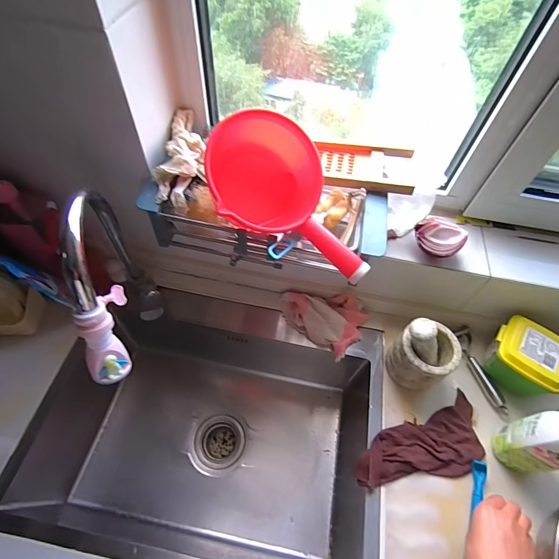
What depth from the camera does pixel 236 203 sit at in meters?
0.548

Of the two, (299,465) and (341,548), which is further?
(299,465)

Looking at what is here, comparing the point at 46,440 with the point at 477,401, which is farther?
the point at 477,401

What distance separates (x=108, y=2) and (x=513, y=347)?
0.789 metres

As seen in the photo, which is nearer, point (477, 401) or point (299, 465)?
point (477, 401)

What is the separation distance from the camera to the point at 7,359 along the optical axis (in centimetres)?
65.2

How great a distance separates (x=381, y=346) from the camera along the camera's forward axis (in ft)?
2.328

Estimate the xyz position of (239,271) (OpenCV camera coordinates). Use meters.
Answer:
(-0.092, -0.019, 0.787)

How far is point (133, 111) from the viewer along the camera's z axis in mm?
474

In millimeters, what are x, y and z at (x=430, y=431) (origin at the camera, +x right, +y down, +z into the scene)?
(270, 272, 609)

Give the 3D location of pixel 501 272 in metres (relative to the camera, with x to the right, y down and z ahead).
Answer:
(0.403, -0.012, 0.616)

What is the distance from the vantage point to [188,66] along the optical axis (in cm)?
55.1

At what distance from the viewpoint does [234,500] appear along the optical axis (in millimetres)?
697

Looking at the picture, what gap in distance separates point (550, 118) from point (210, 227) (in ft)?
1.797

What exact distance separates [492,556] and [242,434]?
492 mm

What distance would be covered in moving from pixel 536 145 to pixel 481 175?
0.088m

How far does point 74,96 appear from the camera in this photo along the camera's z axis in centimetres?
94.1

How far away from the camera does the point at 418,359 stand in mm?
577

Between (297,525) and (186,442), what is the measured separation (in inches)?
11.47

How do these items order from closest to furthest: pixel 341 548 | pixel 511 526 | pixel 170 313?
1. pixel 511 526
2. pixel 341 548
3. pixel 170 313

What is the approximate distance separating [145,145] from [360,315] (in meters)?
0.511

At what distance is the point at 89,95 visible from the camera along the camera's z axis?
37.84 inches

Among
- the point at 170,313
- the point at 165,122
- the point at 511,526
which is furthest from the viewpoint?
the point at 170,313
